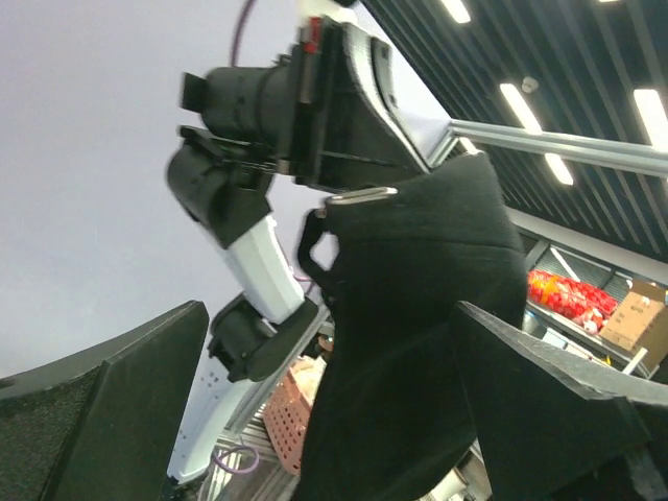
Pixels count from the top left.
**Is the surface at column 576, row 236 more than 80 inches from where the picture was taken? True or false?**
true

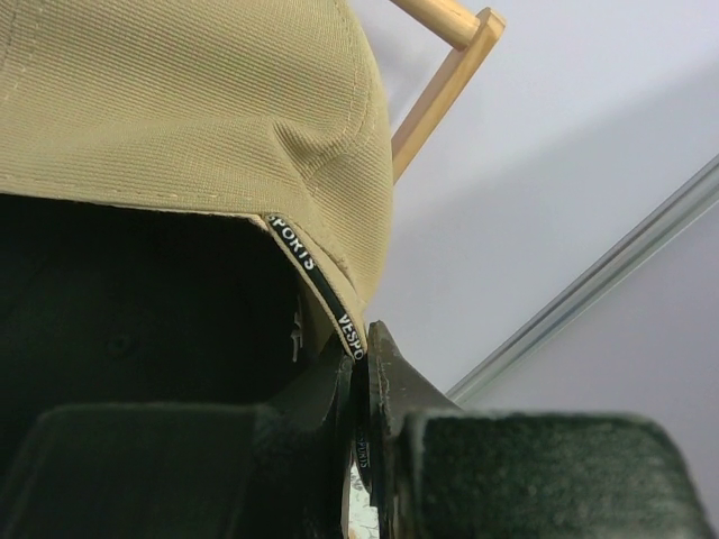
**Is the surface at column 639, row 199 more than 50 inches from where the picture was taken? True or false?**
false

